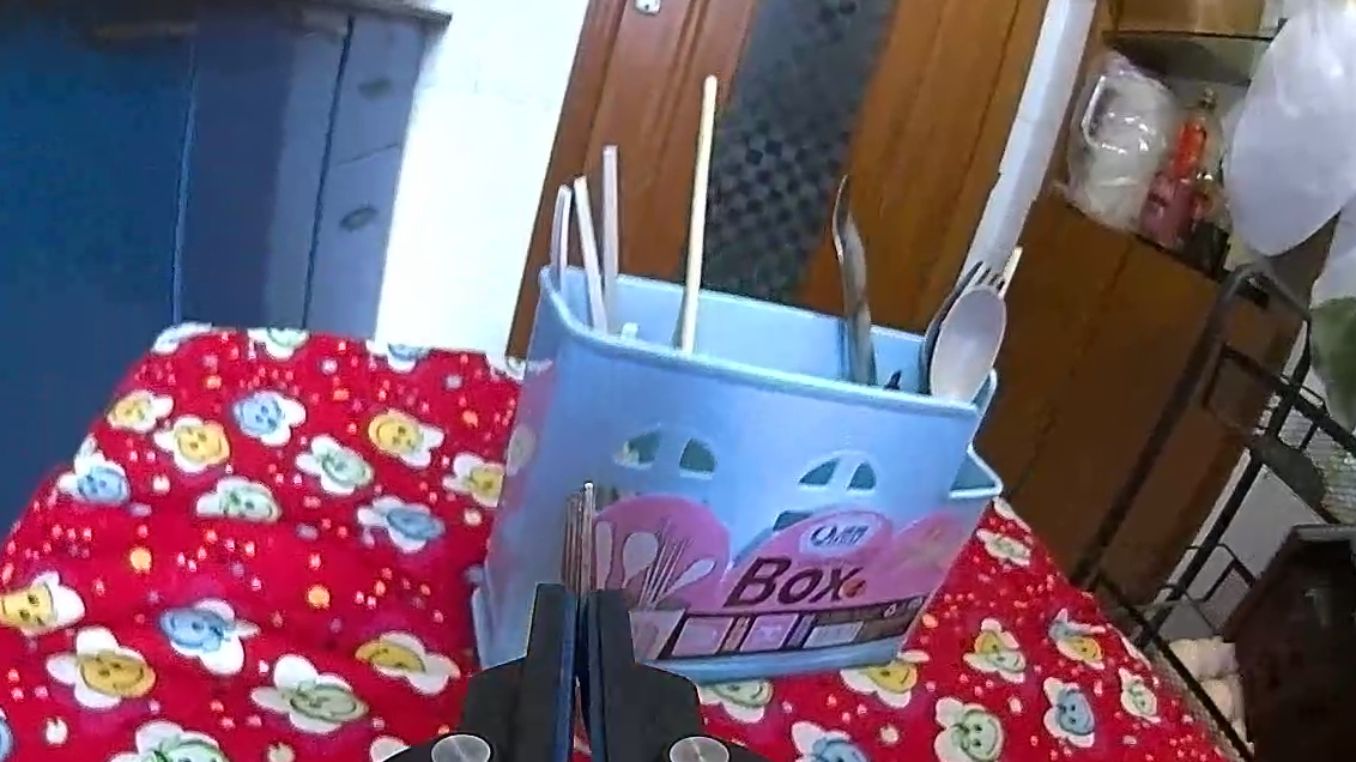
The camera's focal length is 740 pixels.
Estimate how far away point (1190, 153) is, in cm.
80.8
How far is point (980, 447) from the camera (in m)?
1.23
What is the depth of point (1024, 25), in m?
1.15
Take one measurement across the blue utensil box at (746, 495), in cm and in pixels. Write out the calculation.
Actual size ~ 14.3 cm
Edge pixels: (710, 680), (783, 306)
Apparent size = sqrt((783 - 710)**2 + (680 - 306)**2) = 381 px
